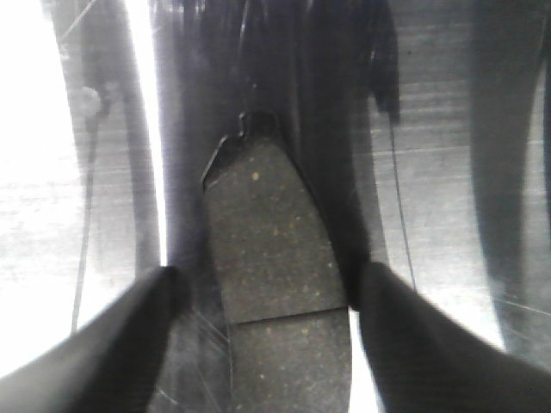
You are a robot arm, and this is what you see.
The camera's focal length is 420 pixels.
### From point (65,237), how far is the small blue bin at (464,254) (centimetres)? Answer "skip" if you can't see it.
skip

